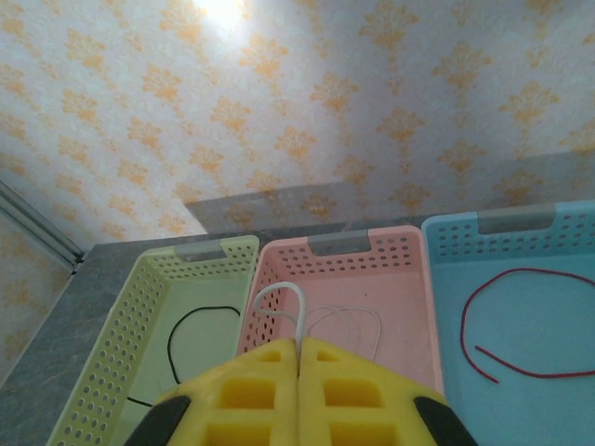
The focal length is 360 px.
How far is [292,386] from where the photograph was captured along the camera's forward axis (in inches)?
2.65

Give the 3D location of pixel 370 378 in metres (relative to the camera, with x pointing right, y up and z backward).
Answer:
(0.013, -0.031, -0.070)

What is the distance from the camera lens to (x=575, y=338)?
37.9 cm

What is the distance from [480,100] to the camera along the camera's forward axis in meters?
0.419

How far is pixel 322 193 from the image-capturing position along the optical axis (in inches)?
22.28

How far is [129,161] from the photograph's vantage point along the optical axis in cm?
57.6

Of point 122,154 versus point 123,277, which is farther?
point 123,277

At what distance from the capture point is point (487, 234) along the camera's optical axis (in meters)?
0.438

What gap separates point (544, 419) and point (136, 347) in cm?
50.3

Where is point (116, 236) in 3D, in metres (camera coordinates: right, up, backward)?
(-0.378, -0.034, -0.741)

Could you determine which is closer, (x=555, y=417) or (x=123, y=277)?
(x=555, y=417)

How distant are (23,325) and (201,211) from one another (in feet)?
1.393

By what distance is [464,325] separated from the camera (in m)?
0.422

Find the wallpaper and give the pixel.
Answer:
[221,12]

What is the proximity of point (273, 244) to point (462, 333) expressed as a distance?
0.255 metres

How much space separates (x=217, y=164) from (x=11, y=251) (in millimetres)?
469

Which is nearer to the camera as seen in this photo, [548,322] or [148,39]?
[548,322]

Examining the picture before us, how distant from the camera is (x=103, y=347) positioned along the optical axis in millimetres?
476
